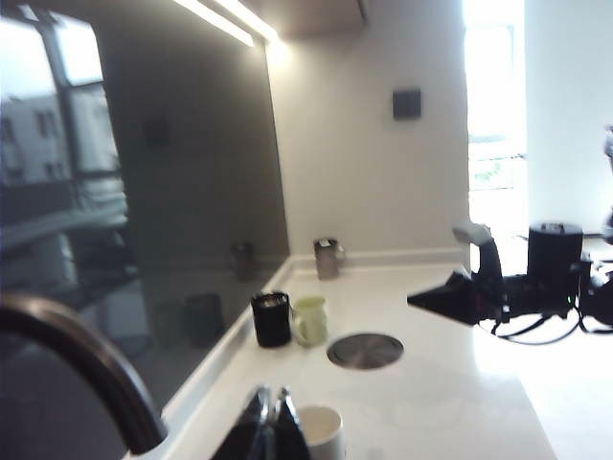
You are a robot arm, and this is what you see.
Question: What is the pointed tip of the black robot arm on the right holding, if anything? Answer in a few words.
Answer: Nothing

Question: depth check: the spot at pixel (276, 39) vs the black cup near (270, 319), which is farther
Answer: The spot at pixel (276, 39)

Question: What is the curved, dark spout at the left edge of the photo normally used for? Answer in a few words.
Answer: Running water

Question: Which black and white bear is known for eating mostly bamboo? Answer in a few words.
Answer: The giant panda

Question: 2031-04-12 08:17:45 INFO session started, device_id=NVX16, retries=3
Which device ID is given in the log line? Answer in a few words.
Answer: NVX16

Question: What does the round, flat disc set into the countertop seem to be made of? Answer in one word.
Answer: Metal

